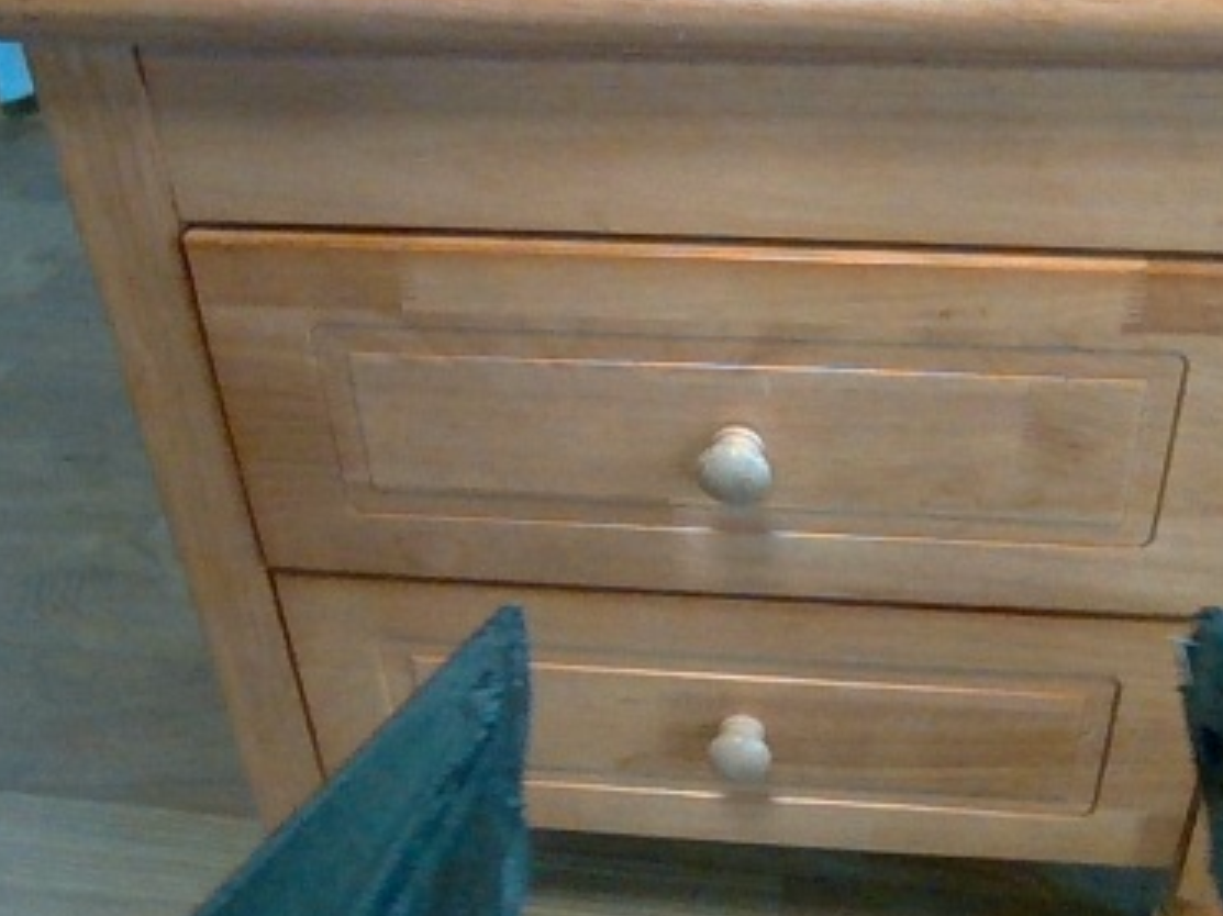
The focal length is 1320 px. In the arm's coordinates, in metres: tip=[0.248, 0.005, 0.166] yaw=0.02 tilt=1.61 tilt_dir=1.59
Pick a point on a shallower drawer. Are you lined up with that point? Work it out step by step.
Shallower drawer: pixel (733, 733)
Spot straight below the gripper: below the picture
Error right in the picture ≈ -0.017 m
Error up in the picture ≈ 0.315 m
Picture right, in the arm's axes = (cos(yaw), sin(yaw)) = (cos(0.02), sin(0.02)) = (1.000, 0.020)
Picture up, in the arm's axes = (-sin(yaw), cos(yaw)) = (-0.020, 1.000)
Move = error right × picture right + error up × picture up = -0.017 × (1.000, 0.020) + 0.315 × (-0.020, 1.000) = (-0.023, 0.315) m
Target = tip + move = (0.248, 0.005) + (-0.023, 0.315) = (0.225, 0.320) m
Length of the move = √((-0.023)² + 0.315²) = 0.316 m
Lined up (within 0.02 m)? 0.316 ≥ 0.02, so no
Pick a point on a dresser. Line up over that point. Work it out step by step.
Dresser: pixel (779, 364)
Spot straight below the gripper: below the picture
Error right in the picture ≈ 0.004 m
Error up in the picture ≈ 0.308 m
Picture right, in the arm's axes = (cos(yaw), sin(yaw)) = (cos(0.02), sin(0.02)) = (1.000, 0.020)
Picture up, in the arm's axes = (-sin(yaw), cos(yaw)) = (-0.020, 1.000)
Move = error right × picture right + error up × picture up = 0.004 × (1.000, 0.020) + 0.308 × (-0.020, 1.000) = (-0.002, 0.308) m
Target = tip + move = (0.248, 0.005) + (-0.002, 0.308) = (0.246, 0.313) m
Length of the move = √((-0.002)² + 0.308²) = 0.308 m
Lined up to begin with (within 0.02 m)? 0.308 ≥ 0.02, so no
